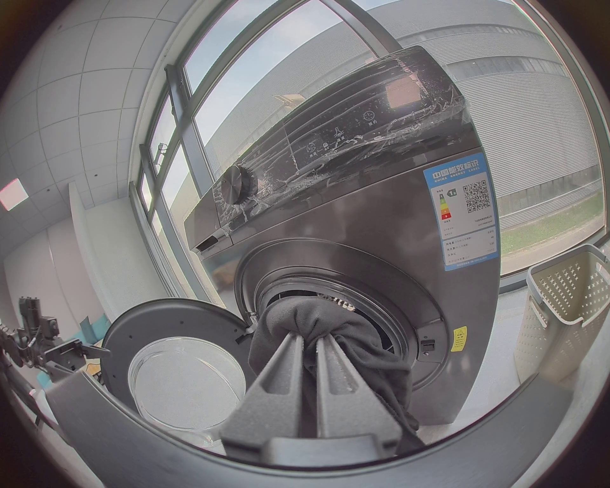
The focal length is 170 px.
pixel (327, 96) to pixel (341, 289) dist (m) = 0.242
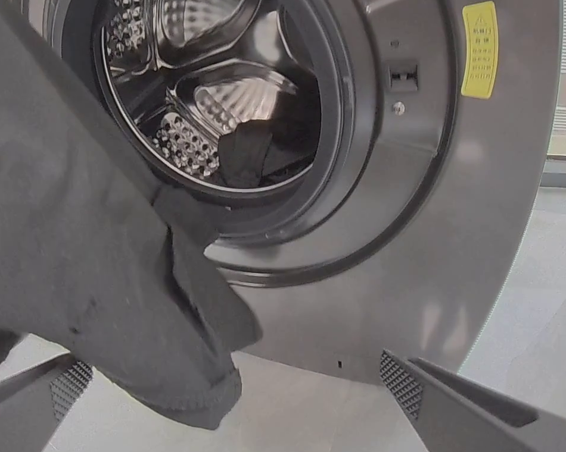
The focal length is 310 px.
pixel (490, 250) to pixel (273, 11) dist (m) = 0.424
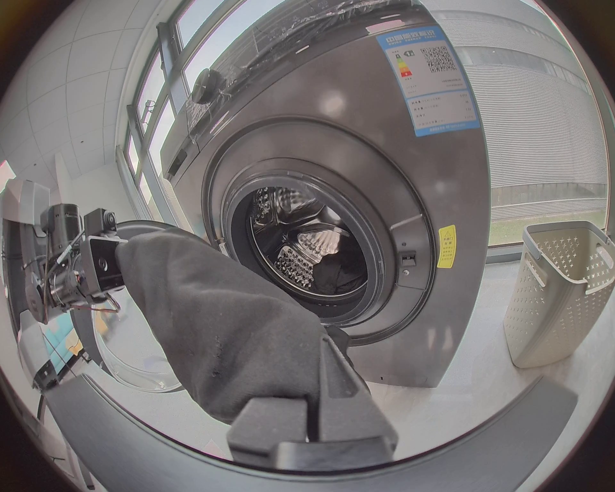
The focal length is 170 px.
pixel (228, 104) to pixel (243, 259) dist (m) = 0.309
